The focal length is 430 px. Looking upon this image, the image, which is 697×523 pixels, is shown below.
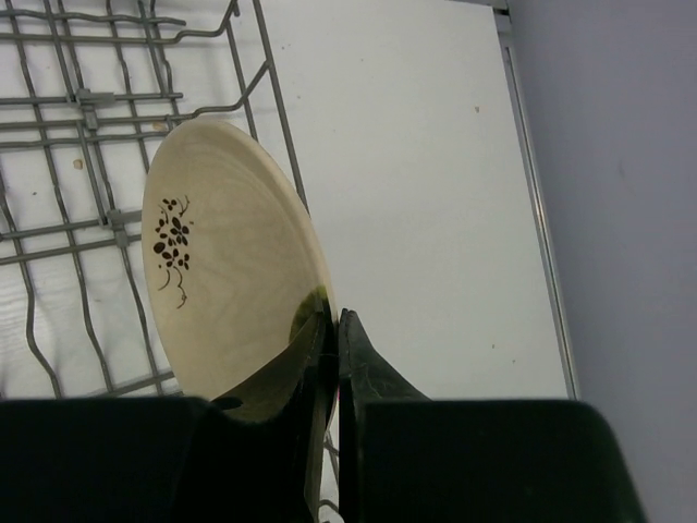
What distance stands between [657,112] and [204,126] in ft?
1.520

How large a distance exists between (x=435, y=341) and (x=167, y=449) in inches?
16.03

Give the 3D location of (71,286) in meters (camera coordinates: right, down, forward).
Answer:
(-0.184, 0.014, 0.280)

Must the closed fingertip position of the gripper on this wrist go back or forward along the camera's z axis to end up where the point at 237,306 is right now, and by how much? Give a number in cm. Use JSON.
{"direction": "forward", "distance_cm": 5.3}

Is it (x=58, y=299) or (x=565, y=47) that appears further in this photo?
(x=565, y=47)

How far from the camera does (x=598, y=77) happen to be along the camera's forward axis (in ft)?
1.546

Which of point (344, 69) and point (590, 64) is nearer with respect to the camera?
point (344, 69)

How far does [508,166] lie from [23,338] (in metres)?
0.474

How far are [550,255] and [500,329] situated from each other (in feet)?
0.448

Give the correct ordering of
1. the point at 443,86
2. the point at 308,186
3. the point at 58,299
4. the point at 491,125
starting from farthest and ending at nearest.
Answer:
1. the point at 491,125
2. the point at 443,86
3. the point at 308,186
4. the point at 58,299

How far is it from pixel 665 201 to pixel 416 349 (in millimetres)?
304

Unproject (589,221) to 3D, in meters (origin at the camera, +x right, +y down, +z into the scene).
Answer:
(0.287, -0.052, 0.513)

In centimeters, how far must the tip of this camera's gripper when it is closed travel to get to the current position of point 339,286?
22.7

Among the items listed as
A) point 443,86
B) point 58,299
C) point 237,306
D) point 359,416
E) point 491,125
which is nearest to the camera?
point 359,416

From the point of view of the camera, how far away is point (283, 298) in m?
0.176

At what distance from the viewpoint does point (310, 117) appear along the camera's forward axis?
37.5 cm

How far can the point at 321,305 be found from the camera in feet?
0.489

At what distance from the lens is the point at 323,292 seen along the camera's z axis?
5.83 inches

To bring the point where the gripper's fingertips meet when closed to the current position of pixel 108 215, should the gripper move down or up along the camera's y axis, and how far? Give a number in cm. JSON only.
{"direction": "up", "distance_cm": 5.2}

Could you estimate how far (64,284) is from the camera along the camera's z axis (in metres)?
0.278

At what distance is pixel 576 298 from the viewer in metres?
0.548

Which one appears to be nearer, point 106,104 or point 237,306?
point 237,306

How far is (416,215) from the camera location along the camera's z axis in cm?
42.2

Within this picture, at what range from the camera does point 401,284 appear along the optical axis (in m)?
0.407

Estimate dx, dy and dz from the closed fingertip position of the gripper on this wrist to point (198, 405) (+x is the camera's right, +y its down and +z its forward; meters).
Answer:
(-0.007, -0.008, -0.115)

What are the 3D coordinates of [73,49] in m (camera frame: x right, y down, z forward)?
(-0.187, -0.145, 0.287)

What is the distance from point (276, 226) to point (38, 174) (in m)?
0.209
